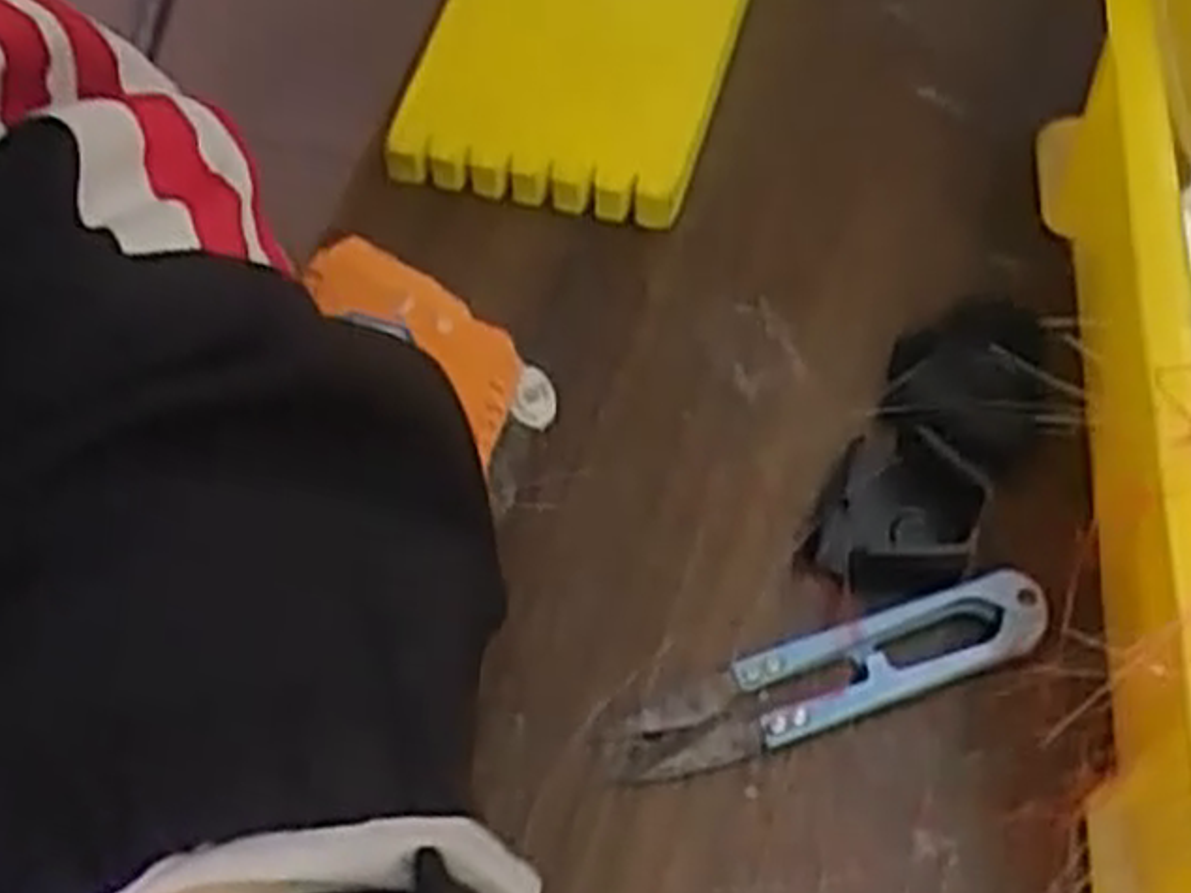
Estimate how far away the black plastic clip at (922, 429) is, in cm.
34.8
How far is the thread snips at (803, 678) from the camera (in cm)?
33.0
